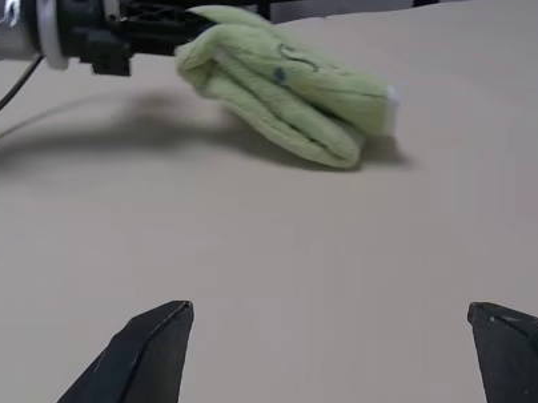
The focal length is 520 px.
**Edge to edge, how wide is the green towel in cm?**
Approximately 7.2 cm.

**How long is the green towel, measured along its longest visible side in cm?**
Looks like 15.1 cm.

**Estimate the camera's range to the green towel. In cm, please.**
40.2 cm.

